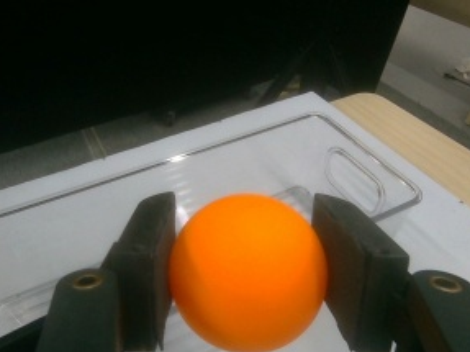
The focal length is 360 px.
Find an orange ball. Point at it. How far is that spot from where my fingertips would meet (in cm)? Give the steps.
Where the fingertips would meet: pixel (238, 217), depth ≈ 11.2 cm
Orange ball: pixel (248, 261), depth ≈ 7.5 cm
Ahead = object depth − fingertip depth = 7.5 − 11.2 = -3.7 cm
Right of the fingertips ≈ -0.1 cm
Down from the fingertips ≈ 0.7 cm
Straight-line distance = √(ahead² + right² + down²) = √((-3.7)² + (-0.1)² + 0.7²) = 3.8 cm
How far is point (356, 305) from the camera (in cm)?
7.2
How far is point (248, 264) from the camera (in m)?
0.07
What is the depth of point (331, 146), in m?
0.26
